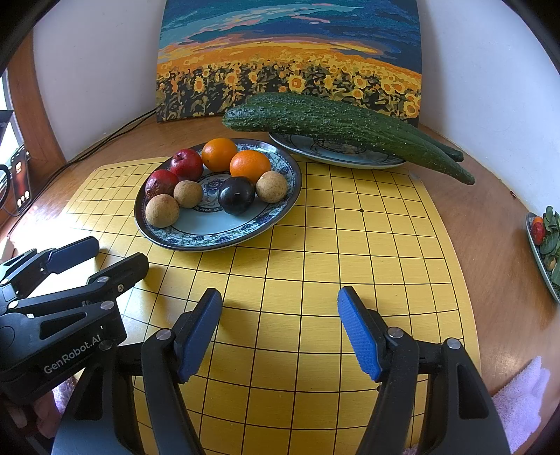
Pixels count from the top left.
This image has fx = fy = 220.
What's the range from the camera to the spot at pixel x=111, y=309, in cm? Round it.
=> 7 centimeters
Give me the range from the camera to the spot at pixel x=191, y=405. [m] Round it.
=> 0.08 meters
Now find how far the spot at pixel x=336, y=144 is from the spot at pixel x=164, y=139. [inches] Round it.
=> 10 inches
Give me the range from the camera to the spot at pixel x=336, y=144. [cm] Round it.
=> 24 centimeters
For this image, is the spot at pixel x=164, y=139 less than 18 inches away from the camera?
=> yes
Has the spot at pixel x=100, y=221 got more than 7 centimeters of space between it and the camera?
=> yes
